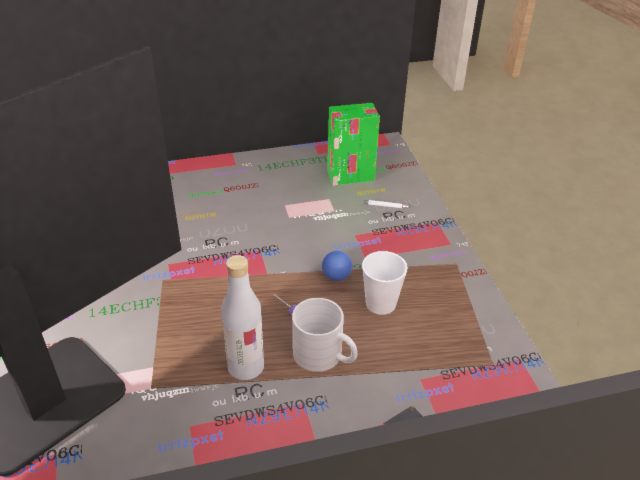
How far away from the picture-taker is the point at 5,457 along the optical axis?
0.994 metres

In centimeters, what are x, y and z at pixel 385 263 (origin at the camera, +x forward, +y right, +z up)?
(122.9, 11.7, -4.2)

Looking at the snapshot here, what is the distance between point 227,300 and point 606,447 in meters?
0.542

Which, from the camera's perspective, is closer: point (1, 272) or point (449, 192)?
point (1, 272)

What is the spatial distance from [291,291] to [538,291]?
1488 mm

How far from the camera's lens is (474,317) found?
1.228 m

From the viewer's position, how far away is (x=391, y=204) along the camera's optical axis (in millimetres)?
1462

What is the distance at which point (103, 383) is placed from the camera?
3.596ft

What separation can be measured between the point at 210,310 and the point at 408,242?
1.377 feet

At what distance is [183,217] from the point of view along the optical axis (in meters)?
1.431

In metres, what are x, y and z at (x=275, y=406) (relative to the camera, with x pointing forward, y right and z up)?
(1.080, -0.070, -0.261)

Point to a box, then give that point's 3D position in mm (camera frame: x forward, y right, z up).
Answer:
(352, 143), at (1461, 69, 204)

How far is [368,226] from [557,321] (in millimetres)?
1244

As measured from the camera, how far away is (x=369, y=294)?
120.4 cm

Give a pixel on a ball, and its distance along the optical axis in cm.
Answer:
[337,265], 125.4 cm

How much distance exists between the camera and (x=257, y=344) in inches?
42.37

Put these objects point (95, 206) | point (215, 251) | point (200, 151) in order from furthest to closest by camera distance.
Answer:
point (200, 151), point (215, 251), point (95, 206)

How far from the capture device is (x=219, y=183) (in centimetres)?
152.3

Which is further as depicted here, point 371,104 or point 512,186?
point 512,186
